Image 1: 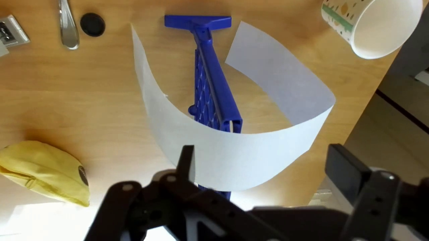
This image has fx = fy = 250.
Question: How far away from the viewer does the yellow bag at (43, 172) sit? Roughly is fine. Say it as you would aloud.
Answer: forty-four centimetres

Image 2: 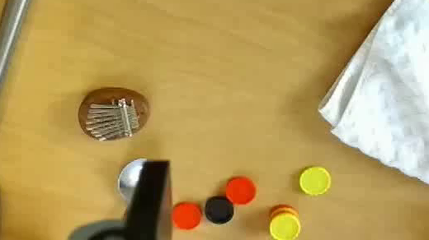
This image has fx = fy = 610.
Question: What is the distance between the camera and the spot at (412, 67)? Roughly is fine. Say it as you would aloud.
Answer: fifty-six centimetres

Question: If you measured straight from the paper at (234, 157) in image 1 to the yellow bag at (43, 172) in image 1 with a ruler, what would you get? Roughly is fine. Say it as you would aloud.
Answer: forty centimetres

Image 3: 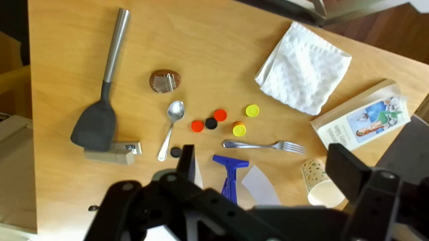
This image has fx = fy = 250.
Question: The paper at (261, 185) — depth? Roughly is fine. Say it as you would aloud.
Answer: sixty-nine centimetres

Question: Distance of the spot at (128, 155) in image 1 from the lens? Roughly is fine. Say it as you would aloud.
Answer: fifty-three centimetres

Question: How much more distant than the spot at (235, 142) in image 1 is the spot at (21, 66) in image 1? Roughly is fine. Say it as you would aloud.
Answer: eighteen centimetres

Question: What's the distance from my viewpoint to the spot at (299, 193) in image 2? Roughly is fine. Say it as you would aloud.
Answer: sixty-four centimetres

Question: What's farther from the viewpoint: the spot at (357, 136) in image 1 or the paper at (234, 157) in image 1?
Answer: the spot at (357, 136) in image 1

